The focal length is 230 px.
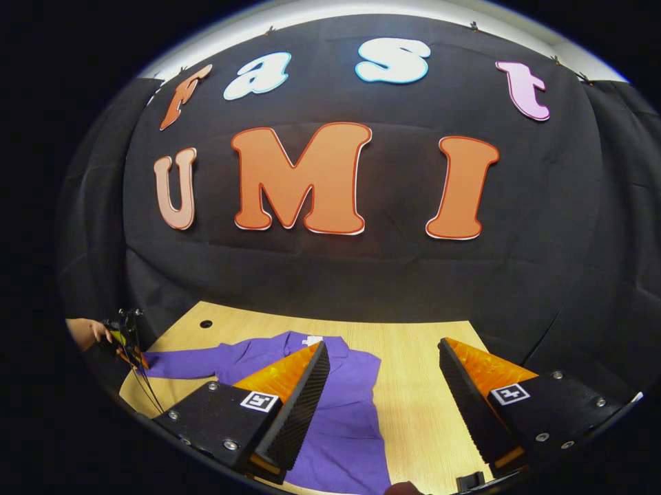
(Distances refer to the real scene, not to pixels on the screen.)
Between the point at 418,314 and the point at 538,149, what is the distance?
2.395ft

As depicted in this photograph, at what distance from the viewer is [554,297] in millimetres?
473

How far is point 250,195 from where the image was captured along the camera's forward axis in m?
0.544

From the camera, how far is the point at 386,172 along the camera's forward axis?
0.474 metres

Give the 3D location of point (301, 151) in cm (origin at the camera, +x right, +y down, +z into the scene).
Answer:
(-7.8, -25.7, 48.0)

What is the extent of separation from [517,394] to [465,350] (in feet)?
0.195

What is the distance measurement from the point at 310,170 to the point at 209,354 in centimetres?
66.3

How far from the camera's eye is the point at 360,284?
2.108 ft

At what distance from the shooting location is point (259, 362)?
515mm

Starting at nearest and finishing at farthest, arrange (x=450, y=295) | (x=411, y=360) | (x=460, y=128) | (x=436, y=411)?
(x=436, y=411)
(x=460, y=128)
(x=411, y=360)
(x=450, y=295)

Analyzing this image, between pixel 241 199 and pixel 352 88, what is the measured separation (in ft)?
1.398

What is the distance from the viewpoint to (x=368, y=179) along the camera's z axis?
487mm

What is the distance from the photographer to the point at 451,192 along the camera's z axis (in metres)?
0.465

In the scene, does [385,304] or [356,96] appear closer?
[356,96]

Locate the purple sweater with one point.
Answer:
(346,426)

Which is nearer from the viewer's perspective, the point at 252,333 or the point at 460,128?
the point at 460,128

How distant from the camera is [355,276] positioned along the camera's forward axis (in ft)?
2.063

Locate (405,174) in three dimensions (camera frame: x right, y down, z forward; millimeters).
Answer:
(169, -197, 468)
